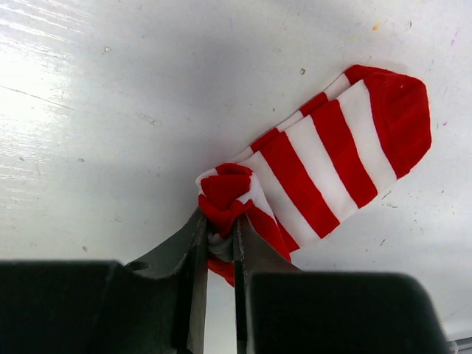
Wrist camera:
With respect to the fingers, the red-and-white striped sock at column 317, row 167 is located on the right.
Looking down the gripper's axis, the fingertips are behind the red-and-white striped sock at column 317, row 167 by one inch.
